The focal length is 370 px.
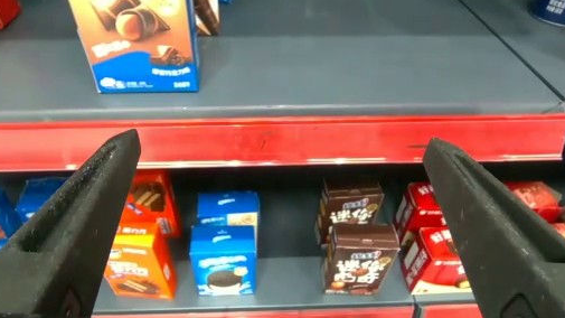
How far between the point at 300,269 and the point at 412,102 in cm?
44.6

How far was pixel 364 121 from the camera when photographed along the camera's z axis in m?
0.318

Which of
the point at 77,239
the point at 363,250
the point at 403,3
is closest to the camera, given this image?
the point at 77,239

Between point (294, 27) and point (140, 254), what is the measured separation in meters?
0.403

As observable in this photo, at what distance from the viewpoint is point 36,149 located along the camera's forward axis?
31.0cm

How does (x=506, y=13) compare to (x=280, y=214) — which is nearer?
(x=506, y=13)

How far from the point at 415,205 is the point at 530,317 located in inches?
23.99

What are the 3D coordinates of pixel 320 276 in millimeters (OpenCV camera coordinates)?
(70, 217, 683)

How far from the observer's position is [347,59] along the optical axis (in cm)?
37.7

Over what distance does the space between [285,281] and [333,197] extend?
7.38 inches

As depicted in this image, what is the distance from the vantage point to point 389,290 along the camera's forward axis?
2.181ft

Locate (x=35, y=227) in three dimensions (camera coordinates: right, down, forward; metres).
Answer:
(-0.057, 0.016, 0.079)

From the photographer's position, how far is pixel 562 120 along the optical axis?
338mm

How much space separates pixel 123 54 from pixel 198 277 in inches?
16.27

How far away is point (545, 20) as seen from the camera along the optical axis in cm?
45.6

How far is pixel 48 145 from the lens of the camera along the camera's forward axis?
0.310 m

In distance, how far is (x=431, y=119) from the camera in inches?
12.76

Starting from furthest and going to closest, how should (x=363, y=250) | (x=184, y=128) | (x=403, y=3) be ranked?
(x=363, y=250)
(x=403, y=3)
(x=184, y=128)

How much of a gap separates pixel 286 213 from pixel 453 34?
19.18 inches

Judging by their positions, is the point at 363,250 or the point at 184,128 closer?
the point at 184,128

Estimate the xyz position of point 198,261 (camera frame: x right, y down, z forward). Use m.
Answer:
(-0.134, 0.164, 0.573)

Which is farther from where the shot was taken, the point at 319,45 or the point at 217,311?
the point at 217,311

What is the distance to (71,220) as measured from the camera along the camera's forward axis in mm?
84
